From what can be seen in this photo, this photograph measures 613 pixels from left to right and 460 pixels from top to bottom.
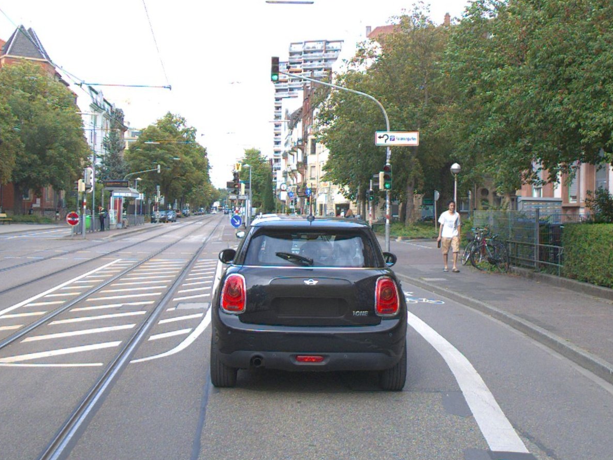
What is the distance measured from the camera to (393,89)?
49467 millimetres

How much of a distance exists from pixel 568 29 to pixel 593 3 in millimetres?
558

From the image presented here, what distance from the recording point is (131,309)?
1342cm

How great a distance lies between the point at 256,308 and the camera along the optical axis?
6735 millimetres

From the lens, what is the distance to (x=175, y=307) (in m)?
13.8

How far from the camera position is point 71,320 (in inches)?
474

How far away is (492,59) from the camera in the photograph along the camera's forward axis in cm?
1597

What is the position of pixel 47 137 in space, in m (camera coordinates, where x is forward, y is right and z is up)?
(75.12, -23.25, 7.90)

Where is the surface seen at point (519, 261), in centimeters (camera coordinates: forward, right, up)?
(2028, 517, -73)

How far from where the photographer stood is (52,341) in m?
10.1

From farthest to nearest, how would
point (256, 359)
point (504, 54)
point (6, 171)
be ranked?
point (6, 171)
point (504, 54)
point (256, 359)

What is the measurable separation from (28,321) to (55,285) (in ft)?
18.5

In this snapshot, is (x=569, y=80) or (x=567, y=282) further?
(x=567, y=282)

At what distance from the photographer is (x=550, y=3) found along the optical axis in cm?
1593

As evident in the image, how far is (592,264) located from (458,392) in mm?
8652

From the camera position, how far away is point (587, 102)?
1364 centimetres

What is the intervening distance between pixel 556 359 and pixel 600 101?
6.03 meters

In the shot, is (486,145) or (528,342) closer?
(528,342)

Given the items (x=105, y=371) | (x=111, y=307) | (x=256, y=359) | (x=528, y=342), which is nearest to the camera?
(x=256, y=359)

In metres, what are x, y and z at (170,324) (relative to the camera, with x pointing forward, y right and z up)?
(11.55, -1.87, -1.23)

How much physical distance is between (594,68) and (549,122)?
1392 millimetres

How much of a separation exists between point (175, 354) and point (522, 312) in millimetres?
5731

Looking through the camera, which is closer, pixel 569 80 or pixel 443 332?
pixel 443 332
